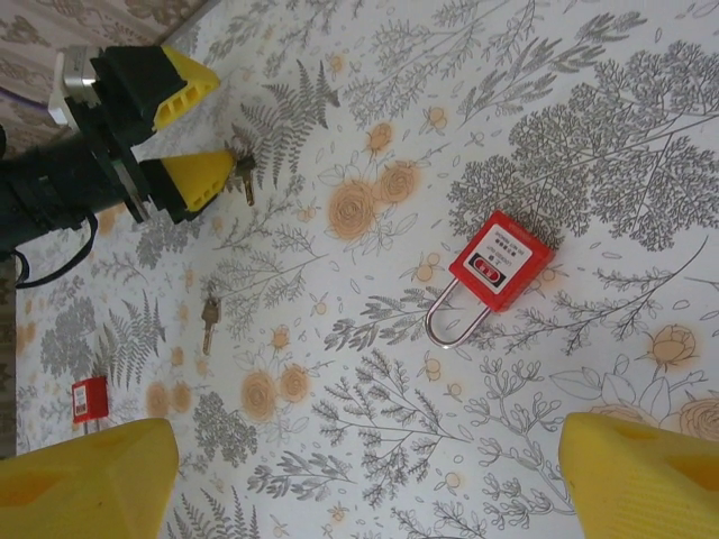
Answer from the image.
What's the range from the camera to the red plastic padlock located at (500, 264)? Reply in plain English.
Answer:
The red plastic padlock located at (500, 264) sits 24.3 centimeters from the camera.
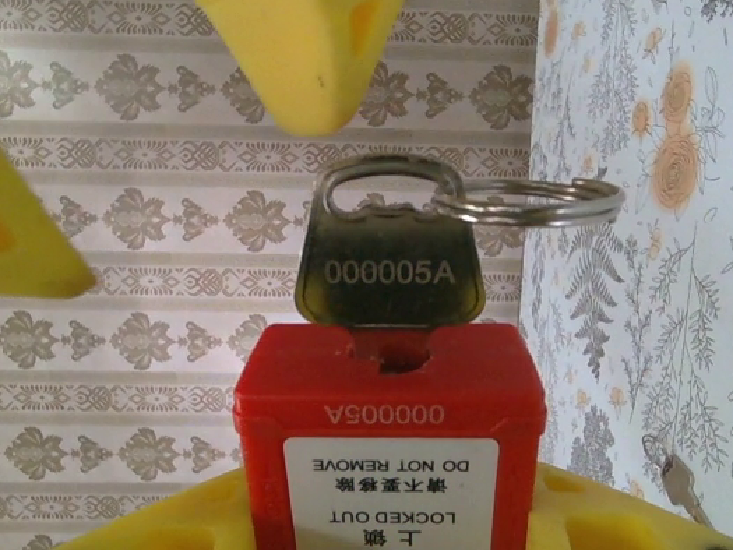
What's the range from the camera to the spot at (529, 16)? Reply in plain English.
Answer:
The spot at (529, 16) sits 59.1 centimeters from the camera.
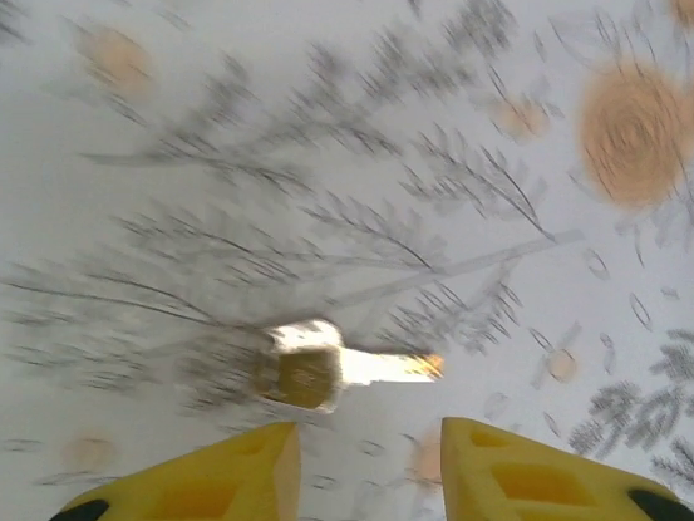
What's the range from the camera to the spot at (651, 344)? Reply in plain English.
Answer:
The spot at (651, 344) sits 15.9 centimeters from the camera.
